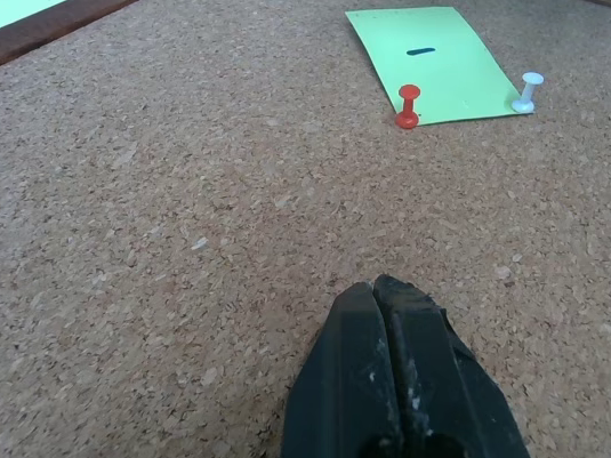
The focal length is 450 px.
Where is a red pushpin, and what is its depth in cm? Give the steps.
Position in the image: (409, 104)
Edges: (406, 128), (408, 85)
Size in the image = √((408 - 406)² + (128 - 85)²) = 43 px
Real size ≈ 1.3 cm
Depth = focal length × real size / size in the image = 450 × 1.3 / 43 = 13.6 cm
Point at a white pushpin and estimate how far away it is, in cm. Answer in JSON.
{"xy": [528, 89], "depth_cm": 15.3}
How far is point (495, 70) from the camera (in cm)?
17.4
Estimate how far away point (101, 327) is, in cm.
9.6
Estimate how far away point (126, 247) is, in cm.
11.0
